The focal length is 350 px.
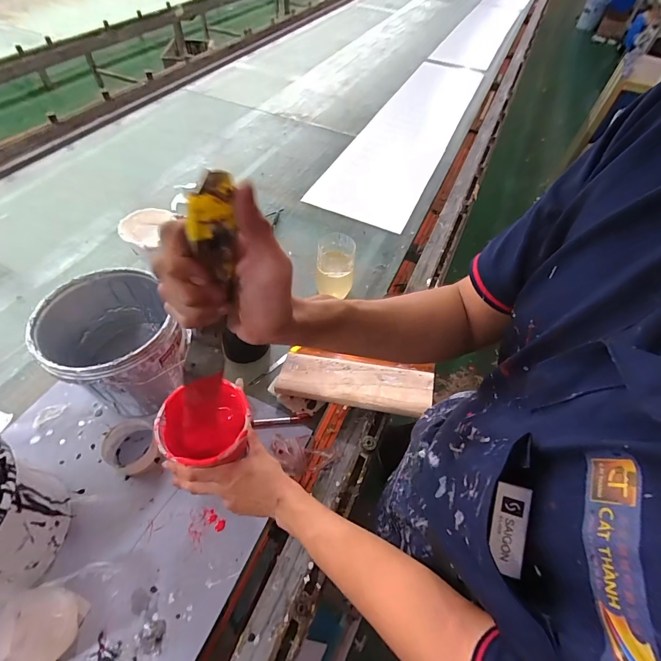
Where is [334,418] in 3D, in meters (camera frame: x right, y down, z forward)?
(0.012, 0.248, 0.977)

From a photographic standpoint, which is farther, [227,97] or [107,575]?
[227,97]

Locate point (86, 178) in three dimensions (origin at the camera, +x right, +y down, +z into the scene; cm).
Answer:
(-87.0, -54.3, 123.8)

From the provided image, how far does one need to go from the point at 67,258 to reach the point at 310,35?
179.3cm

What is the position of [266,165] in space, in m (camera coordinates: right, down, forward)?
(-0.218, -0.561, 1.178)

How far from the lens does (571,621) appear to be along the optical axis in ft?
0.549

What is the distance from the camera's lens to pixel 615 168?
22.3 cm

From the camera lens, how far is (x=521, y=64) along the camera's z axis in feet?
5.330

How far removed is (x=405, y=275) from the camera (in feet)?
4.403

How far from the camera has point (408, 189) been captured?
171.5cm

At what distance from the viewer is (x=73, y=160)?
1.242 meters

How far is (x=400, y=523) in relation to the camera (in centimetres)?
40.0

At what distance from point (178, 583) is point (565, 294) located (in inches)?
23.85

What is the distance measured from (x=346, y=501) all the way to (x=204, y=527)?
8.97 inches

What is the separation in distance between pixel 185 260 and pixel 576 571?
0.260 metres

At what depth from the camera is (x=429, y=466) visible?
34.8cm

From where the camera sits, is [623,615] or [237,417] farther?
[237,417]

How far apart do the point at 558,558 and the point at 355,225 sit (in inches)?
36.89

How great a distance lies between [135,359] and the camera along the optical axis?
1.652ft

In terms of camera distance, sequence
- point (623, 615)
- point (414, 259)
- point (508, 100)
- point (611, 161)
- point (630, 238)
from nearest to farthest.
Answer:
point (623, 615) < point (630, 238) < point (611, 161) < point (414, 259) < point (508, 100)

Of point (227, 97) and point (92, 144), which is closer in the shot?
point (92, 144)

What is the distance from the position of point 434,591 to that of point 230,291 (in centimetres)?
31.4

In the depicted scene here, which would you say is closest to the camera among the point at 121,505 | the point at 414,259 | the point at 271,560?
the point at 121,505
